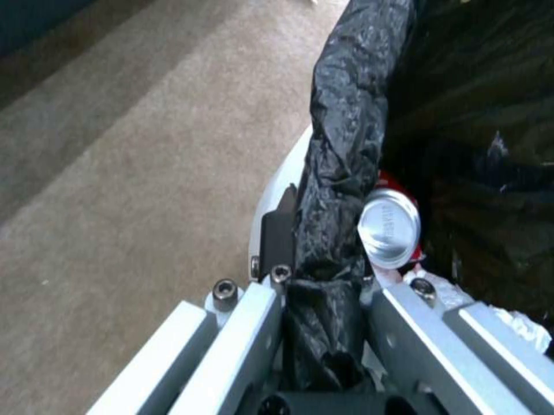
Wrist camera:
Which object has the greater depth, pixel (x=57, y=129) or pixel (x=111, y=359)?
Pixel (x=57, y=129)
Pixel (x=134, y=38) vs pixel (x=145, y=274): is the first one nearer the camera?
No
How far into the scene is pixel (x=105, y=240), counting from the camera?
About 420 millimetres
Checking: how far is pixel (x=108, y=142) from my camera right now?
About 471 millimetres
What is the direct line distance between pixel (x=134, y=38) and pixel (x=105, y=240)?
About 321 millimetres
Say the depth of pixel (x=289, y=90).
About 637 millimetres
